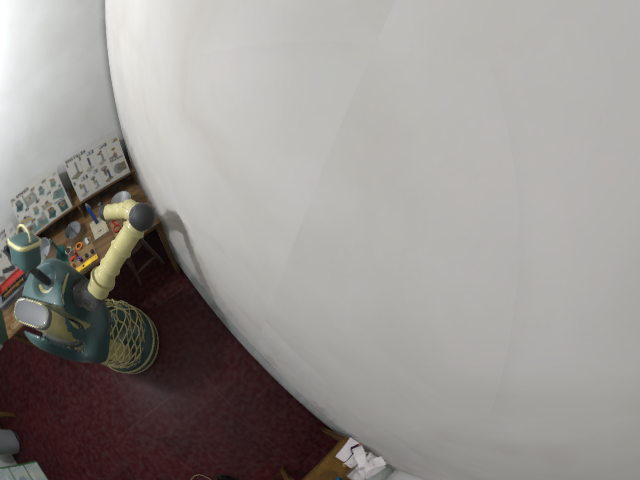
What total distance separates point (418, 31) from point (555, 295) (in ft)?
0.817

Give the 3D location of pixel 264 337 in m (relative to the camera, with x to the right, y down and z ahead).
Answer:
(-0.239, 0.419, 1.017)

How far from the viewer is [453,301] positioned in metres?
0.248

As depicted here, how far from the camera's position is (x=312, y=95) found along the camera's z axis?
230 mm

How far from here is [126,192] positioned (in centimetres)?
131.3

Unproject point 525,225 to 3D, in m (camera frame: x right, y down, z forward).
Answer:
(0.164, -0.012, 0.156)

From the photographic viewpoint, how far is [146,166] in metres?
1.030

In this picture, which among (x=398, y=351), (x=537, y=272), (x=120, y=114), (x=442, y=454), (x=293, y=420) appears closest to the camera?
(x=537, y=272)

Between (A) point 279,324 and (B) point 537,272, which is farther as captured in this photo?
(A) point 279,324

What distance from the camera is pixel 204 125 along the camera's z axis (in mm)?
411

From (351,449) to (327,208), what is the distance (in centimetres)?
163.1

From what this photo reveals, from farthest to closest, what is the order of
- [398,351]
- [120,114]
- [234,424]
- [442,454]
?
[234,424], [120,114], [442,454], [398,351]

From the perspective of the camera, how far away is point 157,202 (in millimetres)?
1249

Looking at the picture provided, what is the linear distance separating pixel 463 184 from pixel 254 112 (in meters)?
0.269

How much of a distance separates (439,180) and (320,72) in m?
0.151

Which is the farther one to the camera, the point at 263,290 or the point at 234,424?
the point at 234,424

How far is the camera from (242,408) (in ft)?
5.317

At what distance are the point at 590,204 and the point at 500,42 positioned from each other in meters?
0.130

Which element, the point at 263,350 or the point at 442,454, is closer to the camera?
the point at 442,454

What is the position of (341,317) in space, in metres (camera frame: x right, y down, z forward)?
(0.039, 0.139, 0.439)

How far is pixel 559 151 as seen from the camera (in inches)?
4.35

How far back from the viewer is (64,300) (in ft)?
2.295

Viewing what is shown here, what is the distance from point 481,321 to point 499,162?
176 mm
